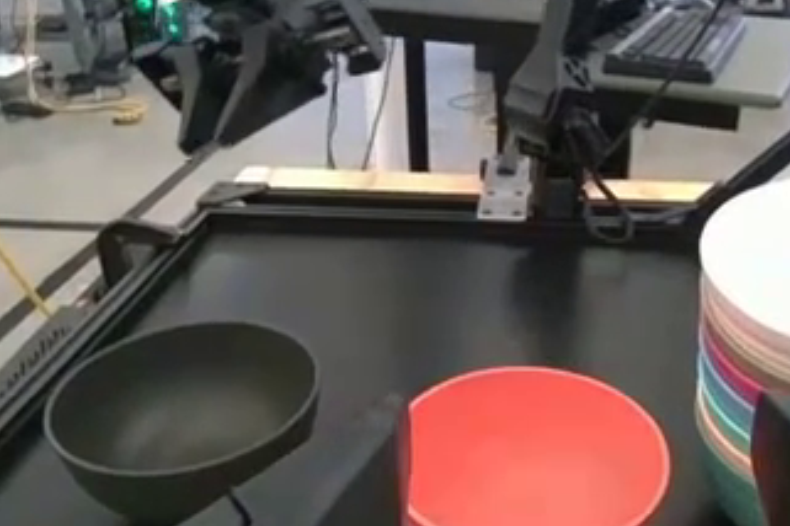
Check whether the red bowl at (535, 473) sits less than 0.22 m away from the jaw tips. (Y/N)
N
